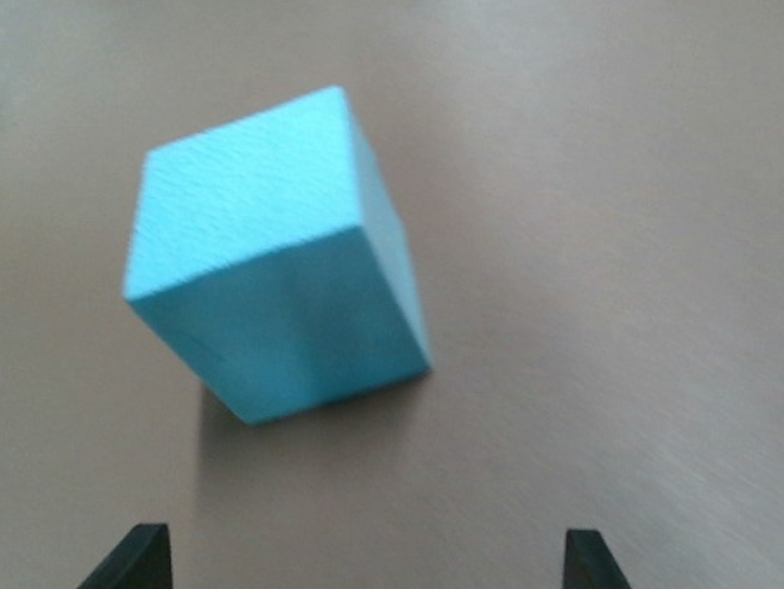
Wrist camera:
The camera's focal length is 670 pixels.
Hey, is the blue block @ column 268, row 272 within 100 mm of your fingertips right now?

yes

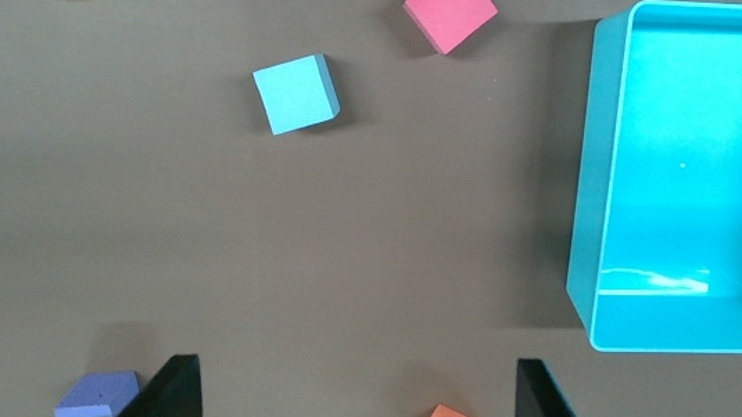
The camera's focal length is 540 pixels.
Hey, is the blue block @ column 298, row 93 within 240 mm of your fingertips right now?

no

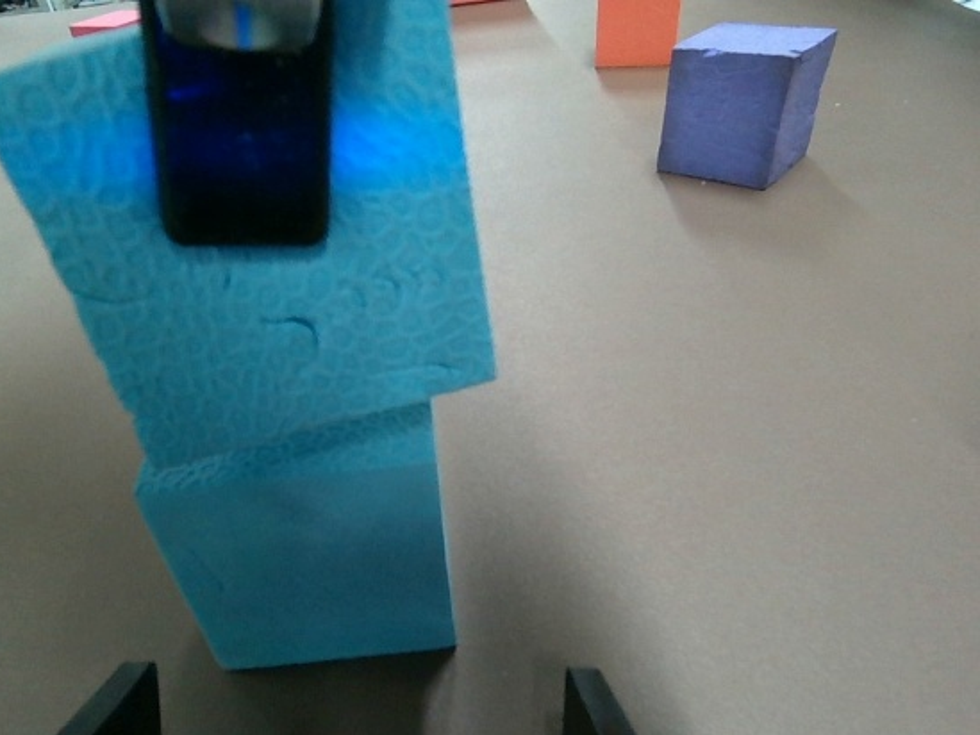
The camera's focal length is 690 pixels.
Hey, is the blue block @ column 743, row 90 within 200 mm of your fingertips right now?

no

